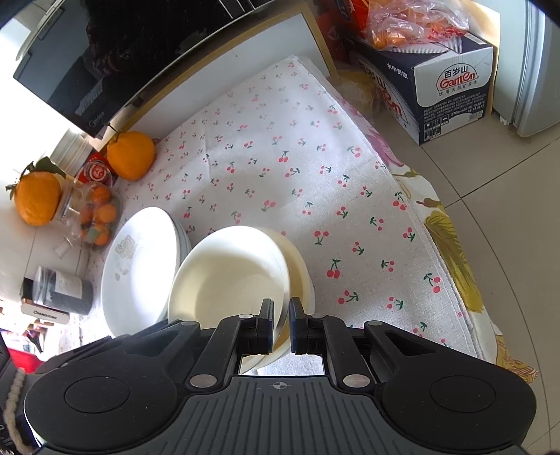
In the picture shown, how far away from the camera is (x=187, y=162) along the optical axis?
39.3cm

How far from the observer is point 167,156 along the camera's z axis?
430 millimetres

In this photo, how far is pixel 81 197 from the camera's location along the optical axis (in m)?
0.367

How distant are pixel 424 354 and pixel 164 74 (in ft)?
1.923

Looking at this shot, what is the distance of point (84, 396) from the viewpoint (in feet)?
0.125

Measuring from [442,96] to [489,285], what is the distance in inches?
16.20

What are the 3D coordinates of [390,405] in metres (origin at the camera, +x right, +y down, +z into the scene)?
(0.023, 0.034, 0.043)

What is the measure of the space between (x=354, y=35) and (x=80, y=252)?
81.8cm

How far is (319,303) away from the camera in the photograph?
0.738 ft

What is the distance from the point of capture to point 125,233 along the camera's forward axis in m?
0.335

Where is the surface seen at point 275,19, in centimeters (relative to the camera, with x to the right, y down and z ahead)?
(-1.0, -39.6, 34.0)

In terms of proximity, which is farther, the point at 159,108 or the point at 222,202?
the point at 159,108

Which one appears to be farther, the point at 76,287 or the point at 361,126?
the point at 76,287

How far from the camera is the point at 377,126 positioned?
24.85 inches

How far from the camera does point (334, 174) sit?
260 millimetres

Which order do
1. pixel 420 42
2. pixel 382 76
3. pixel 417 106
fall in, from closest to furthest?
pixel 420 42, pixel 417 106, pixel 382 76

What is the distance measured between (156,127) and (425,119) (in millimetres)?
586

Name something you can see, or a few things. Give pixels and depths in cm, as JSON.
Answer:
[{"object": "soft cloth", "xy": [280, 168], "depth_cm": 30.1}]
